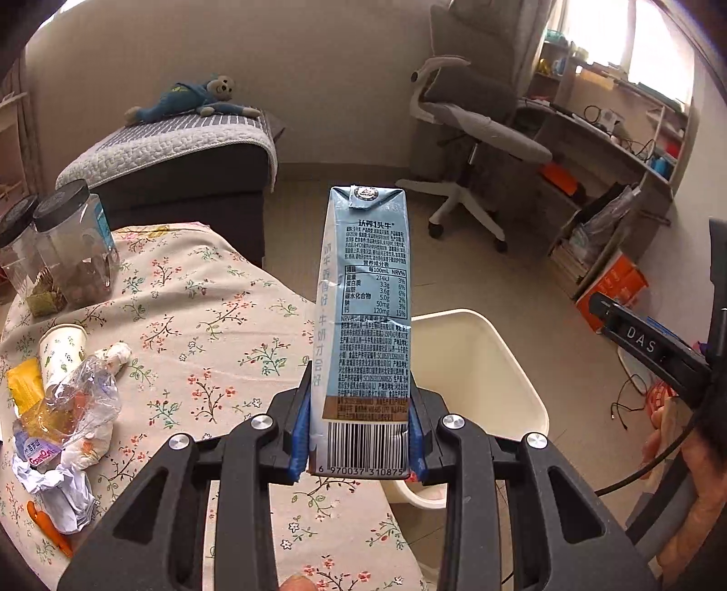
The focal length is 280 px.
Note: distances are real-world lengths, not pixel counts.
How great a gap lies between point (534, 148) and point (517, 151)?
104 millimetres

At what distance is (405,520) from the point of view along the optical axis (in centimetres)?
37.3

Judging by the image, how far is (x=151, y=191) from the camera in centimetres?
44.3

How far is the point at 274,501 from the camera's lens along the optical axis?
7.24 inches

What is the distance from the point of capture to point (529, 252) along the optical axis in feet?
3.84

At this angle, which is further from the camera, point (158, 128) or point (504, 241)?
point (504, 241)

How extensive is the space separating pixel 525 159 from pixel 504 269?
0.45 m

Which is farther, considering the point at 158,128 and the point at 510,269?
the point at 510,269

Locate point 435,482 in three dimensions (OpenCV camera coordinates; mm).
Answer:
(22, 50, 64)

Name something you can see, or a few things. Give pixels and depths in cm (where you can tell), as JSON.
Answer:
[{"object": "yellow packet", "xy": [23, 387]}, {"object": "paper cup", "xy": [62, 346]}, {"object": "light blue milk carton", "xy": [364, 314], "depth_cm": 9.6}, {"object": "crushed clear bottle", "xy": [77, 409]}, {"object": "plush toy", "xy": [177, 101], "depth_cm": 53.5}, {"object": "white trash bin", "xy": [523, 387], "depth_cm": 31.5}]

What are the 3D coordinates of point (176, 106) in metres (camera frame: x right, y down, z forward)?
(-0.535, -0.574, 0.543)

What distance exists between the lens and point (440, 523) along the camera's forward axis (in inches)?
14.70

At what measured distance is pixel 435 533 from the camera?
361 millimetres

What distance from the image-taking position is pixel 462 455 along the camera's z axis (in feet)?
0.20

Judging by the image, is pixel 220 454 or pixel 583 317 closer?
pixel 220 454

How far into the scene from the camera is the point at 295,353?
0.29 metres

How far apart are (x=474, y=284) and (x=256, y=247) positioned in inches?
27.18

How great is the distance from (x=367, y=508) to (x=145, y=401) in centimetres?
23.5
